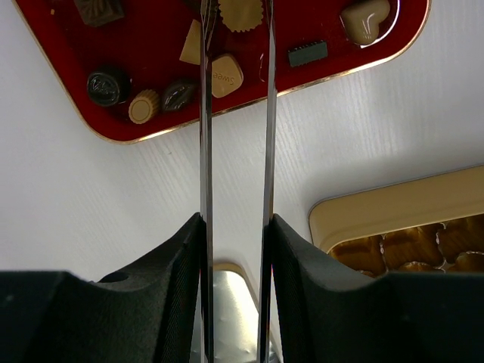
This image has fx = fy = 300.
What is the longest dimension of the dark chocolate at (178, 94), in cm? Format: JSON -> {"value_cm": 3.0}
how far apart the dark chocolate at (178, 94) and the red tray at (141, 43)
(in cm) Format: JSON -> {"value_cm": 4.3}
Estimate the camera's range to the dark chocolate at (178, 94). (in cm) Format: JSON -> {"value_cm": 20.9}
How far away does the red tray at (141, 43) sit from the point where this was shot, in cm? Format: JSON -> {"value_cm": 20.5}
